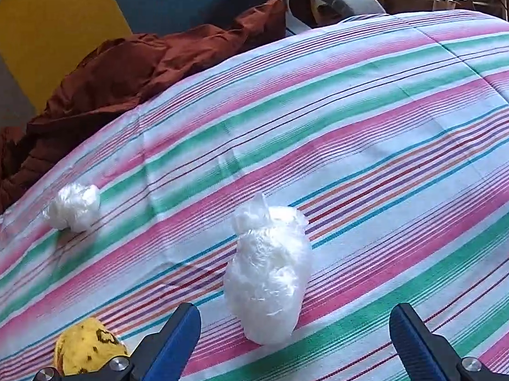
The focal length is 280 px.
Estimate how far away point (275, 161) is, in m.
0.20
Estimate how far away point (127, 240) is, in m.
0.20
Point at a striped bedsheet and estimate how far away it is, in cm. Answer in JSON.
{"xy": [393, 127], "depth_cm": 19.8}
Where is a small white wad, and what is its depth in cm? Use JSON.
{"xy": [73, 207], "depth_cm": 18.6}
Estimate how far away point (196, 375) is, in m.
0.15
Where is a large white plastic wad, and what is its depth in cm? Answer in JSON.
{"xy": [269, 279], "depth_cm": 12.9}
